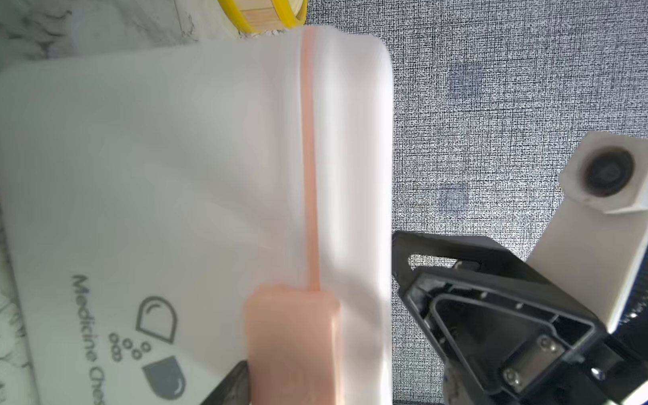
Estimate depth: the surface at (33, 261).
Its depth is about 11.2 centimetres.
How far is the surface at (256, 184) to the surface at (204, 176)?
About 1.7 centimetres apart.
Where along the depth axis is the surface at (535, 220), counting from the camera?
The surface at (535, 220) sits about 54.9 centimetres away.
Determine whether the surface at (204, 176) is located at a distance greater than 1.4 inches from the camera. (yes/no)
Yes.
